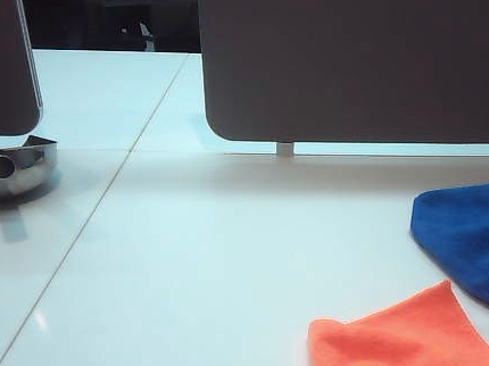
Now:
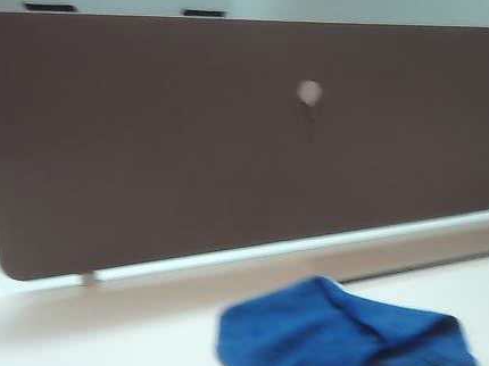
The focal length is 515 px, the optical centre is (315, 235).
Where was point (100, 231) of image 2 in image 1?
[303, 98]
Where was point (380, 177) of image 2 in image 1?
out of view
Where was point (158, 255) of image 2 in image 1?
[355, 135]
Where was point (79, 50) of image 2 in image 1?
out of view
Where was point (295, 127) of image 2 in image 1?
out of view
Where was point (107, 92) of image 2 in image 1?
out of view
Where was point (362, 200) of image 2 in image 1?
out of view
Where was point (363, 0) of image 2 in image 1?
out of view
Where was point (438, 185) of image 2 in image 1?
out of view
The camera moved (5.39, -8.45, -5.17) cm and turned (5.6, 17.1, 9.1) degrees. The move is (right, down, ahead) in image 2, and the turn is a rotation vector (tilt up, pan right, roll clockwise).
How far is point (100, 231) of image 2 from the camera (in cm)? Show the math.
In image 1: (303, 98)
Lens distortion: small
Without the rotation = (303, 98) rotated by (-5.6, -17.1, -9.1) degrees = (127, 161)
Parallax in y = 161 - 231 = -70 px
Pixels from centre = 161 - 235 = -74 px
Depth = (focal length * move down - pixels from centre * move ahead) / parallax = (515 * (-8.45) - (-74) * (-5.17)) / (-70) = (-4351.75 - 382.58) / (-70) = -4734.33 / (-70) = 67.6 cm
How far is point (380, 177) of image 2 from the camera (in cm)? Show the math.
In image 1: out of view, so can't triangulate
Estimated depth ≈ 84.1 cm
